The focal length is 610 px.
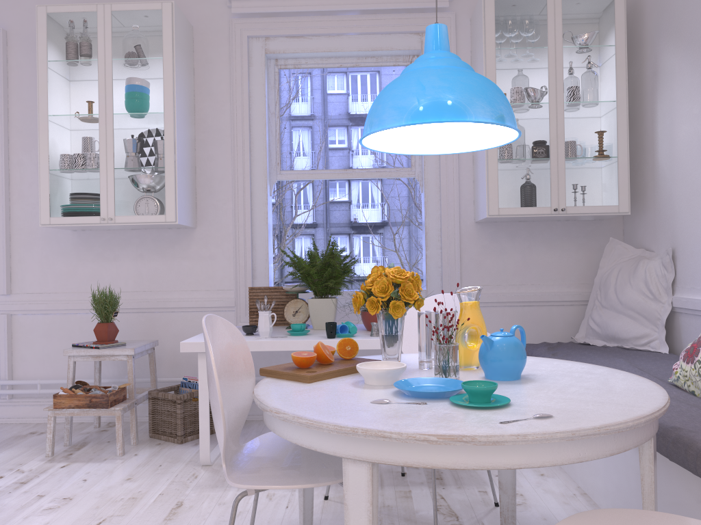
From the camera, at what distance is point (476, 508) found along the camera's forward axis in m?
2.41

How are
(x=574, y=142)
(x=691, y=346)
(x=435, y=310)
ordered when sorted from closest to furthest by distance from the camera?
(x=435, y=310)
(x=691, y=346)
(x=574, y=142)

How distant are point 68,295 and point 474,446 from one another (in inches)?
135

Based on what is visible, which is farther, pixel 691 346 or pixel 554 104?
pixel 554 104

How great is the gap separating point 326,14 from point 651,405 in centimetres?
328

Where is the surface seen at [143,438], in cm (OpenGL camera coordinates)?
(-119, -101, -348)

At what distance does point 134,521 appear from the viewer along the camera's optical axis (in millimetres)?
2343

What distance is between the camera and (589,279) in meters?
3.87

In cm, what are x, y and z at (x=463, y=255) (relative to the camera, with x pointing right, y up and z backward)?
(72, 5, -390)

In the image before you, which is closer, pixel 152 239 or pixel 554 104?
pixel 554 104

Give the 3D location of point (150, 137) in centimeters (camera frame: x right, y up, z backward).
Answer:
(-117, 73, -355)

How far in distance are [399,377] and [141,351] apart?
218cm

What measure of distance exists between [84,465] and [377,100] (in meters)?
2.32

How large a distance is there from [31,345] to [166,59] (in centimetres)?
205

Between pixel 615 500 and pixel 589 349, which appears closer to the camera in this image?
pixel 615 500

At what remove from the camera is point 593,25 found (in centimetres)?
349

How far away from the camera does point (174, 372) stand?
3.94m

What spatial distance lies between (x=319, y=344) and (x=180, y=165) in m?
2.08

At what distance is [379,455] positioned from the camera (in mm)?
1284

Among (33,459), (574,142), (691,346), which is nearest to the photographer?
(691,346)

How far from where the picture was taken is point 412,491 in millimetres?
2591

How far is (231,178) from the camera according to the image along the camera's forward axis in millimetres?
3934

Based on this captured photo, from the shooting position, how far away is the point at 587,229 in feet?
12.7
